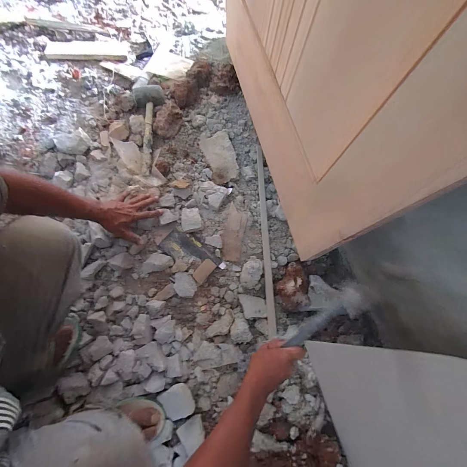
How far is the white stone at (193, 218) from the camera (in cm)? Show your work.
Edge pixels: (192, 208), (192, 232)
Real size ≈ 6.9 cm
Size in the image = 232 − 208 = 24 px
Focal length ≈ 240 px
Depth = focal length × real size / size in the image = 240 × 6.9 / 24 = 69.0 cm
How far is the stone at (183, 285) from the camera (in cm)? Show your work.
Edge pixels: (185, 272), (185, 298)
Real size ≈ 7.2 cm
Size in the image = 298 − 272 = 26 px
Depth = focal length × real size / size in the image = 240 × 7.2 / 26 = 66.5 cm
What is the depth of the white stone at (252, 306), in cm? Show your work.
Edge pixels: (241, 306), (266, 306)
Real size ≈ 7.0 cm
Size in the image = 266 − 241 = 25 px
Depth = focal length × real size / size in the image = 240 × 7.0 / 25 = 67.2 cm
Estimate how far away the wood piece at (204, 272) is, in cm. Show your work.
Edge pixels: (212, 261), (195, 281)
Real size ≈ 7.2 cm
Size in the image = √((212 − 195)² + (281 − 261)²) = 26 px
Depth = focal length × real size / size in the image = 240 × 7.2 / 26 = 66.5 cm
